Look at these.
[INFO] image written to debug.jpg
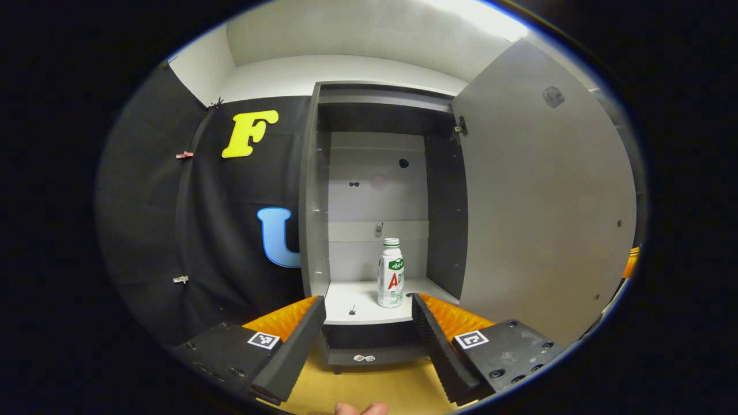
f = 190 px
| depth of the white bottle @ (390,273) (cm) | 42.6 |
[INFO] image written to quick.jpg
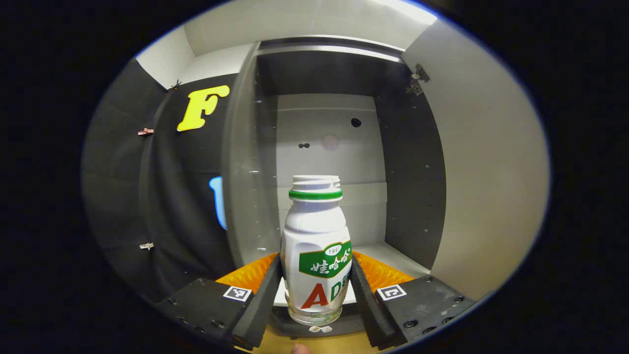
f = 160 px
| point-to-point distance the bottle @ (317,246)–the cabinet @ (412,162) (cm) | 37.7 |
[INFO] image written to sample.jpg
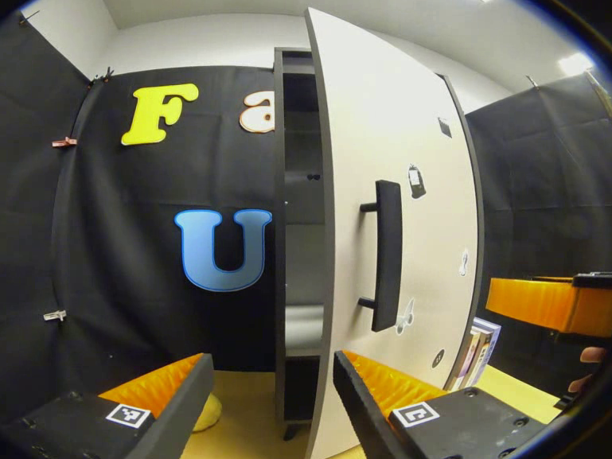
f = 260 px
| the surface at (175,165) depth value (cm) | 77.1 |
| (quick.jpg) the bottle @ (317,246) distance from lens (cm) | 9.2 |
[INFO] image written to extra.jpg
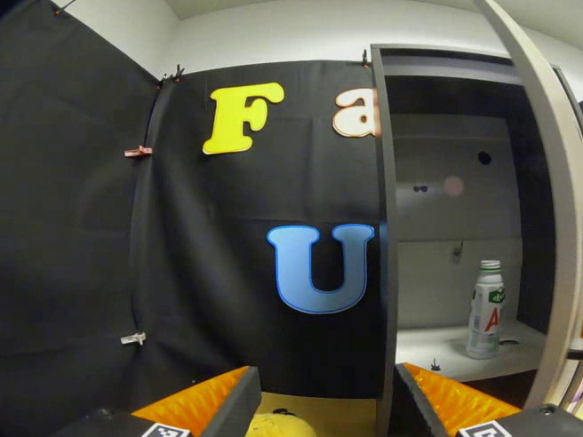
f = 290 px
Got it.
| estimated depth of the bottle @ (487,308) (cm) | 39.1 |
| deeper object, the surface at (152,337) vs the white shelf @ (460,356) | surface at (152,337) |
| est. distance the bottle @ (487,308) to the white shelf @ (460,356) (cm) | 12.3 |
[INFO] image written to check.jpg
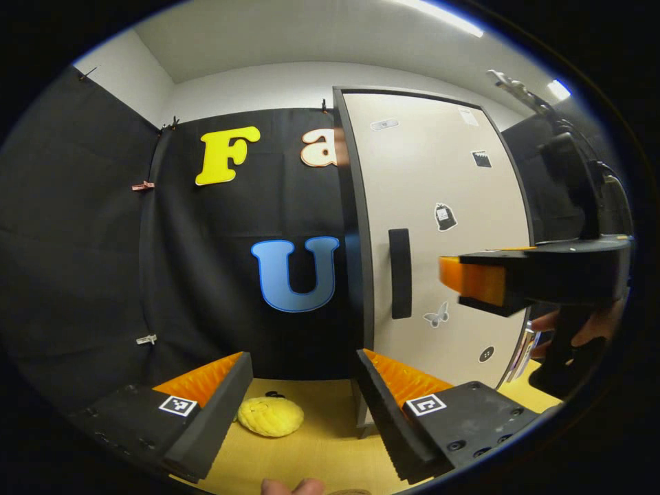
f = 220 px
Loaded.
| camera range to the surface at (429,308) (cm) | 33.3 |
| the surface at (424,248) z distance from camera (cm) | 33.7 |
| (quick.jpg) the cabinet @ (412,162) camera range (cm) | 34.9 |
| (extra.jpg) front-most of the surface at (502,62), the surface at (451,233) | surface at (502,62) |
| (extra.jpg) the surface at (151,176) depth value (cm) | 95.2 |
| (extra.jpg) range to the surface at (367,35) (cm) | 93.4 |
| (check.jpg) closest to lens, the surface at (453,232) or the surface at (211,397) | surface at (211,397) |
